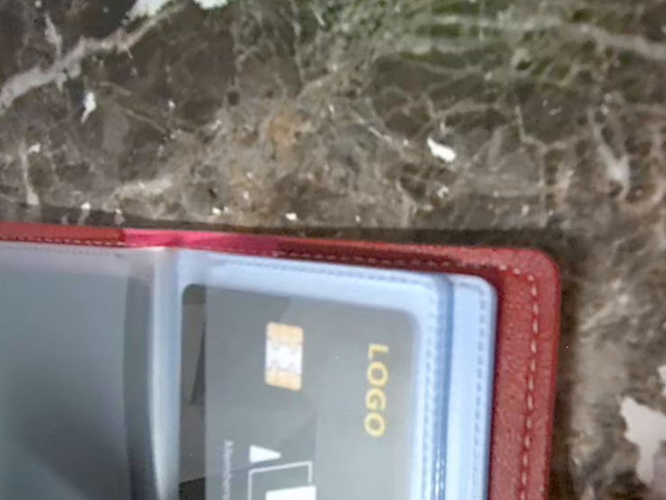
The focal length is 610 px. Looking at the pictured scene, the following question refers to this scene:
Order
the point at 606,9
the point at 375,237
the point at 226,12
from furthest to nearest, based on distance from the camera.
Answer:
the point at 226,12, the point at 375,237, the point at 606,9

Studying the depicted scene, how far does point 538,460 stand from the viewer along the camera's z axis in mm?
94

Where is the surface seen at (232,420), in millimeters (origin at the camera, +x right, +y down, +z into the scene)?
(-19, 32, 124)

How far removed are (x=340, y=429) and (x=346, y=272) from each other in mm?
26

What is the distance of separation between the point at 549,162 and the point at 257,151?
0.063 metres

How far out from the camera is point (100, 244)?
158 millimetres

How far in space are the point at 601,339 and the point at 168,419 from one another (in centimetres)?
9.1

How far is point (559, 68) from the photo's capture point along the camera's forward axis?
0.098 meters

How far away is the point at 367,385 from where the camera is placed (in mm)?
105

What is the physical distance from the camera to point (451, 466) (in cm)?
9.7

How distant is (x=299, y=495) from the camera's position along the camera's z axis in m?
0.114

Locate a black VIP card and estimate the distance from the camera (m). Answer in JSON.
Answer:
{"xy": [309, 463], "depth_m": 0.113}

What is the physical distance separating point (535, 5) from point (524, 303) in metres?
0.047

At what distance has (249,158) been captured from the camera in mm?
136

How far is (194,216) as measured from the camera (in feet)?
0.477

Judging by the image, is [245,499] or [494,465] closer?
[494,465]

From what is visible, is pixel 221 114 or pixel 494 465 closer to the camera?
pixel 494 465

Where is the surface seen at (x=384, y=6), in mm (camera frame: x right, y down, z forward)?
(11, -42, 118)
